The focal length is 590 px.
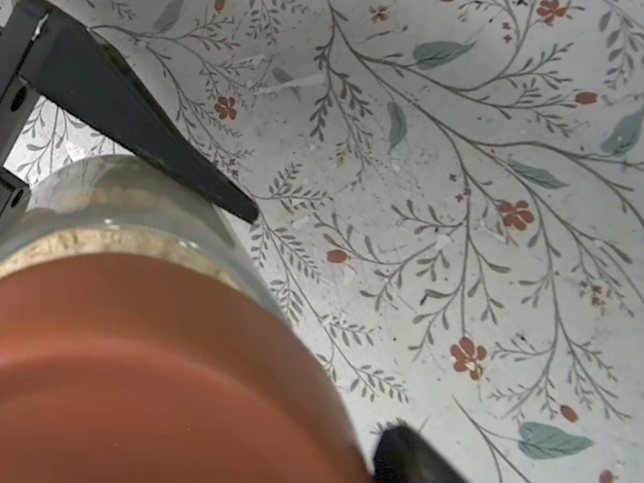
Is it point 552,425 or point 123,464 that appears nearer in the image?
point 123,464

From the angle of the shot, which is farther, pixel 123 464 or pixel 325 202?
pixel 325 202

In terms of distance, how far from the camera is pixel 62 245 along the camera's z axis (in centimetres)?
10.0

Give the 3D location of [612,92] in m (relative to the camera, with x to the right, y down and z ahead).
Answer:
(0.145, -0.078, 0.374)

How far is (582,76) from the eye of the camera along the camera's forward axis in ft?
1.224

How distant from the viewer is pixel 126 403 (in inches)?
3.09

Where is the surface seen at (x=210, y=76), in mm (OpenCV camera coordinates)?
(-67, -95, 359)

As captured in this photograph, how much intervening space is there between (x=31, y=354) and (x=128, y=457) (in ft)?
0.061

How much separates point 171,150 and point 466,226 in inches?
9.38

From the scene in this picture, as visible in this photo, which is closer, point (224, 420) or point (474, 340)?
point (224, 420)

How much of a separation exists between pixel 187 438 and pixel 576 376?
0.329 metres

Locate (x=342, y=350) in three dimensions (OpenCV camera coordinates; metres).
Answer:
(0.006, 0.055, 0.371)

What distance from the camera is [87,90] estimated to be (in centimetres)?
14.8

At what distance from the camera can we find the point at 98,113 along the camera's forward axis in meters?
0.151

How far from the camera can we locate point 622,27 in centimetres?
37.3

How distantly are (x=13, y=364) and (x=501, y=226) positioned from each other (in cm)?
32.8

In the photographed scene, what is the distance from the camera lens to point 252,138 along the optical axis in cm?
36.3

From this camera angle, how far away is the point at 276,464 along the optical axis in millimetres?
87

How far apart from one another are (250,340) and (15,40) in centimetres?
10.3

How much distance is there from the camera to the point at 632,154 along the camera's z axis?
37.6 centimetres

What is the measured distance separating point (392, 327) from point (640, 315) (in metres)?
0.117
